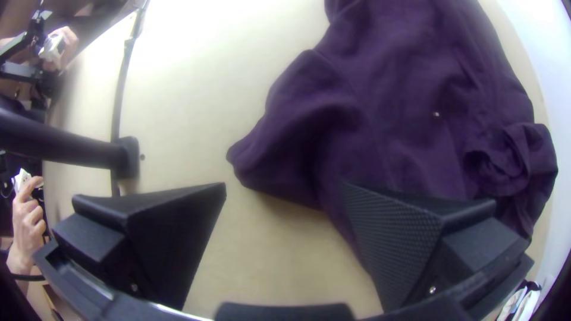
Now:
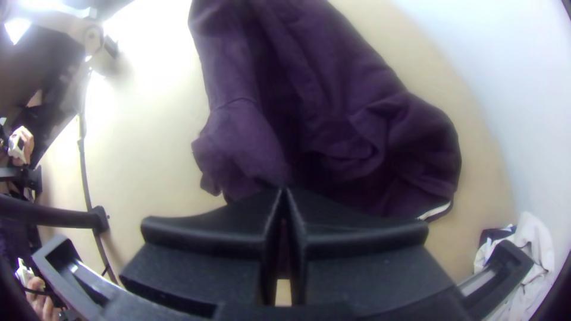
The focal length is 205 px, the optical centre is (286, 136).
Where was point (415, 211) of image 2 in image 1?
hidden
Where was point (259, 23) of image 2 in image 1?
out of view
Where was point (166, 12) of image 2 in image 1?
out of view
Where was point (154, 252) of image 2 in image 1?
on the gripper
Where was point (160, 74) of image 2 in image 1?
out of view
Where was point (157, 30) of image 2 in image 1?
out of view
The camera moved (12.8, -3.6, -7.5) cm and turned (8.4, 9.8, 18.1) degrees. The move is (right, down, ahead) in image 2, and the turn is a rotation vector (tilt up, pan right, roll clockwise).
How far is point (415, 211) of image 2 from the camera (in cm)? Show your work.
Match in image 1: hidden, so can't triangulate
Estimated depth ≈ 21.7 cm
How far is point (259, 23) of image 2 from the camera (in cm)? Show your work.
Match in image 1: out of view, so can't triangulate
Estimated depth ≈ 28.4 cm
